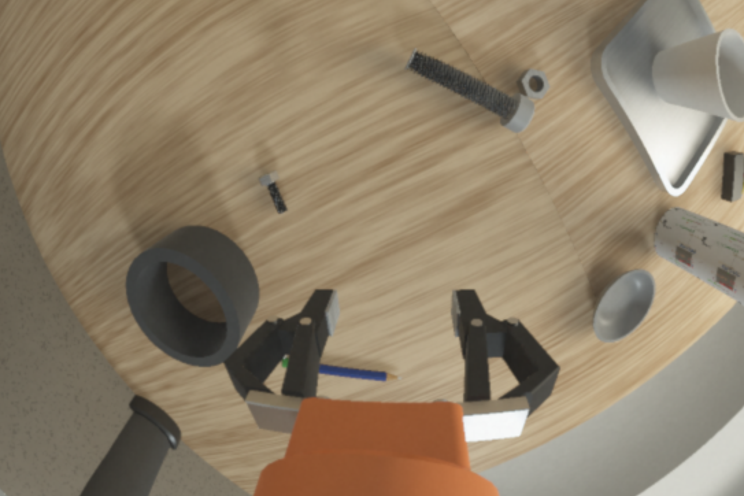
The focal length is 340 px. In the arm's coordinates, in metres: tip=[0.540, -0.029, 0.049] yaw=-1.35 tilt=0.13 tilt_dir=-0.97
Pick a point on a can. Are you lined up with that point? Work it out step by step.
Can: pixel (722, 258)
Spot straight below the gripper: (386, 244)
Offset right in the image ~ 0.249 m
Offset up in the image ~ 0.001 m
Image right, in the arm's axes = (cos(yaw), sin(yaw)) = (cos(-1.35), sin(-1.35)) = (0.219, -0.976)
Image up, in the arm's axes = (-sin(yaw), cos(yaw)) = (0.976, 0.219)
Move = offset right * image right + offset up * image up = 0.249 * (0.219, -0.976) + 0.001 * (0.976, 0.219) = (0.056, -0.243) m
Goal = tip + move = (0.540, -0.029) + (0.056, -0.243) = (0.596, -0.272) m
Distance to move = sqrt(0.056**2 + (-0.243)**2) = 0.249 m
Lined up (within 0.02 m)? 0.249 >= 0.02, so no
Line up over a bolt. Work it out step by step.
Bolt: pixel (273, 191)
Spot straight below the gripper: (386, 244)
Offset right in the image ~ -0.074 m
Offset up in the image ~ 0.043 m
Image right, in the arm's axes = (cos(yaw), sin(yaw)) = (cos(-1.35), sin(-1.35)) = (0.219, -0.976)
Image up, in the arm's axes = (-sin(yaw), cos(yaw)) = (0.976, 0.219)
Move = offset right * image right + offset up * image up = -0.074 * (0.219, -0.976) + 0.043 * (0.976, 0.219) = (0.026, 0.082) m
Goal = tip + move = (0.540, -0.029) + (0.026, 0.082) = (0.566, 0.053) m
Distance to move = sqrt(0.026**2 + 0.082**2) = 0.086 m
Lined up before moving (within 0.02 m)? 0.086 >= 0.02, so no
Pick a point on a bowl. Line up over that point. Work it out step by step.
Bowl: pixel (624, 304)
Spot straight below the gripper: (386, 244)
Offset right in the image ~ 0.227 m
Offset up in the image ~ -0.079 m
Image right, in the arm's axes = (cos(yaw), sin(yaw)) = (cos(-1.35), sin(-1.35)) = (0.219, -0.976)
Image up, in the arm's axes = (-sin(yaw), cos(yaw)) = (0.976, 0.219)
Move = offset right * image right + offset up * image up = 0.227 * (0.219, -0.976) + (-0.079) * (0.976, 0.219) = (-0.027, -0.239) m
Goal = tip + move = (0.540, -0.029) + (-0.027, -0.239) = (0.513, -0.268) m
Distance to move = sqrt((-0.027)**2 + (-0.239)**2) = 0.241 m
Lined up before moving (within 0.02 m)? 0.241 >= 0.02, so no
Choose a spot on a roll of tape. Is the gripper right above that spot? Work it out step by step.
Roll of tape: pixel (169, 310)
Spot straight below the gripper: (386, 244)
Offset right in the image ~ -0.179 m
Offset up in the image ~ -0.046 m
Image right, in the arm's axes = (cos(yaw), sin(yaw)) = (cos(-1.35), sin(-1.35)) = (0.219, -0.976)
Image up, in the arm's axes = (-sin(yaw), cos(yaw)) = (0.976, 0.219)
Move = offset right * image right + offset up * image up = -0.179 * (0.219, -0.976) + (-0.046) * (0.976, 0.219) = (-0.084, 0.165) m
Goal = tip + move = (0.540, -0.029) + (-0.084, 0.165) = (0.456, 0.136) m
Distance to move = sqrt((-0.084)**2 + 0.165**2) = 0.185 m
Lined up (within 0.02 m)? 0.185 >= 0.02, so no
